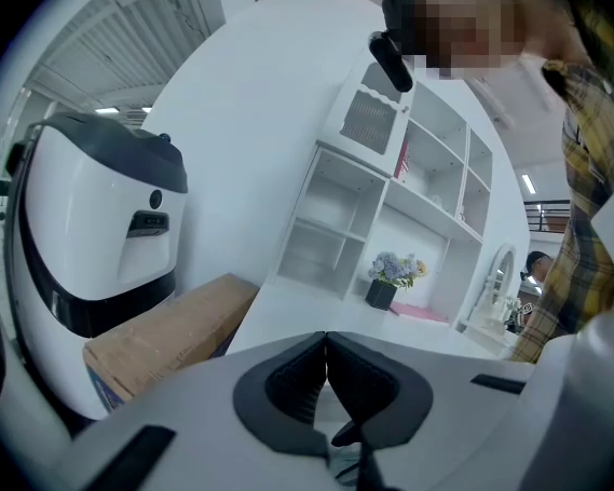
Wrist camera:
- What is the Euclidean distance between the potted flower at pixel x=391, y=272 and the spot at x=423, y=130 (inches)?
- I get 25.5 inches.
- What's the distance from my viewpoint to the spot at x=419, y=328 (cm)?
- About 51.9 centimeters from the camera.
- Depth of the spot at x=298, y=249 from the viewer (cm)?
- Depth: 76.3 centimeters.
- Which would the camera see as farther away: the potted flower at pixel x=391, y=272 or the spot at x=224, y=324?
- The potted flower at pixel x=391, y=272 is further.
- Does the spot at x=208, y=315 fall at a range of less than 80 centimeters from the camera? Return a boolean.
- True
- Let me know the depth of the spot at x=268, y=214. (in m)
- Roughly 0.738 meters from the viewpoint.
